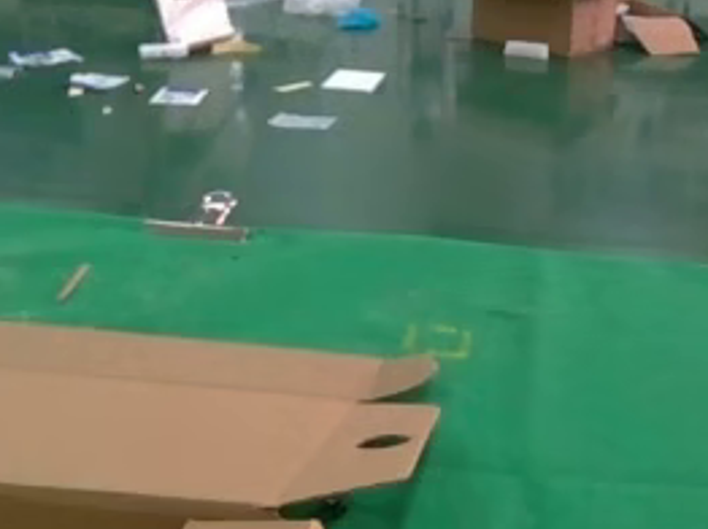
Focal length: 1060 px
**Question:** Figure out the depth difference between the spot at (x=601, y=41) and the closer spot at (x=425, y=519)
Reply in plain English.
**Answer:** By about 3815 millimeters.

**Question:** Figure out the depth difference between the spot at (x=298, y=74) and the closer spot at (x=612, y=484)
Reply in plain English.
**Answer:** By about 3435 millimeters.

**Question:** Figure out the depth difference between the spot at (x=693, y=31) and the closer spot at (x=39, y=344)
Reply in plain English.
**Answer:** By about 3901 millimeters.

**Question:** is the camera less than 400 millimeters away from the spot at (x=390, y=336)
**Answer:** Nope.

